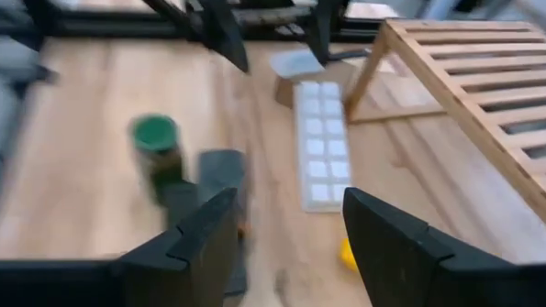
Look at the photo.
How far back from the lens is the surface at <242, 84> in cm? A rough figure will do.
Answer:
50 cm
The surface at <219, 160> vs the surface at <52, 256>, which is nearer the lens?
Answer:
the surface at <52, 256>
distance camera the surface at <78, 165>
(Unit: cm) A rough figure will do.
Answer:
35 cm
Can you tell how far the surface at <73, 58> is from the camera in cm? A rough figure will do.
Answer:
47 cm
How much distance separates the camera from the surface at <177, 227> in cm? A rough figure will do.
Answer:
7 cm
